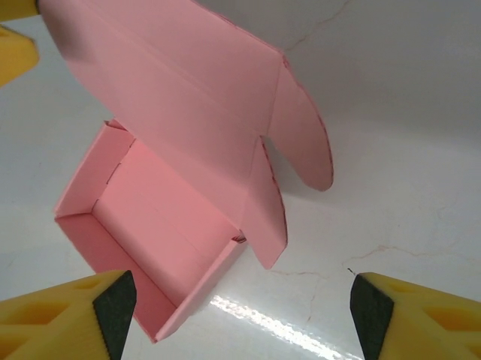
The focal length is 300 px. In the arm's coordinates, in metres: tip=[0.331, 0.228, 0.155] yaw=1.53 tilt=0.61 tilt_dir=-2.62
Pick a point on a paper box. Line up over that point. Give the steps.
Paper box: at (173, 183)
Going straight down, the gripper lands at: (305, 231)
Offset right in the image: about -0.118 m
Offset up in the image: about 0.037 m
Image right, in the arm's axes = (cos(yaw), sin(yaw)) = (cos(1.53), sin(1.53)) = (0.041, 0.999)
Image up, in the arm's axes = (-sin(yaw), cos(yaw)) = (-0.999, 0.041)
Move = offset right * image right + offset up * image up = -0.118 * (0.041, 0.999) + 0.037 * (-0.999, 0.041) = (-0.042, -0.116) m
Goal = tip + move = (0.331, 0.228) + (-0.042, -0.116) = (0.289, 0.112) m
Distance to move = sqrt((-0.042)^2 + (-0.116)^2) = 0.123 m
Lined up already (within 0.02 m)? 0.123 >= 0.02, so no
